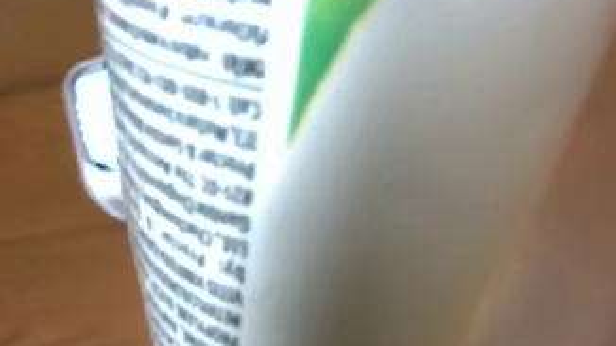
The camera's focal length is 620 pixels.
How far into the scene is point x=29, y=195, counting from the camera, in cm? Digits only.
57.8
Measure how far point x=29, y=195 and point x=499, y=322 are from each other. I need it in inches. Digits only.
17.2
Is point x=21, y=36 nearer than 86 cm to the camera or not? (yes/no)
yes
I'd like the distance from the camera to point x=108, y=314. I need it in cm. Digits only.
51.4
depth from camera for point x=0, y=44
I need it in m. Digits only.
0.573
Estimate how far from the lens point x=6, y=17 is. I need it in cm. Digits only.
53.6
